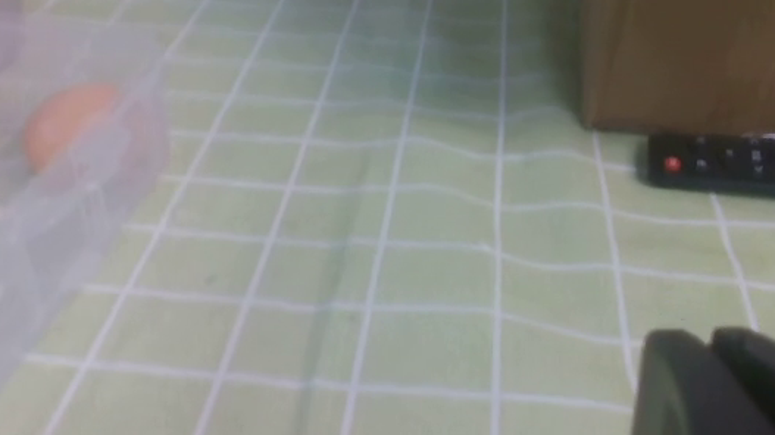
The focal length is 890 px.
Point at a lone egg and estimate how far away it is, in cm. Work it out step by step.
Location: (68, 119)
Edges: (27, 150), (104, 84)
Span in pixels = √((104 − 27)² + (150 − 84)²) = 101 px
Real span ≈ 4.2 cm
Distance = focal length × real span / span in pixels = 890 × 4.2 / 101 = 37.0 cm
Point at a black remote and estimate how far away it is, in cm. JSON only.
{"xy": [749, 163], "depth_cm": 40.1}
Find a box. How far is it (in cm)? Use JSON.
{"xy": [9, 229], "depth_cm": 27.6}
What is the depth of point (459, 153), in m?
0.420
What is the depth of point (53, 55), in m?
0.395
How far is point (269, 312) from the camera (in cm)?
33.4
